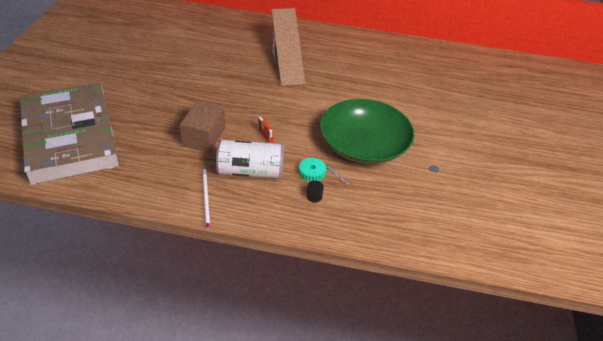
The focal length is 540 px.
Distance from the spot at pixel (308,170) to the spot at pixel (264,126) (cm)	14.2
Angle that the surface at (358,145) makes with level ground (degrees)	0
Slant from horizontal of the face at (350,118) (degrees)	34
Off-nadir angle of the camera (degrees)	45
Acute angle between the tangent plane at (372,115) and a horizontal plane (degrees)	40
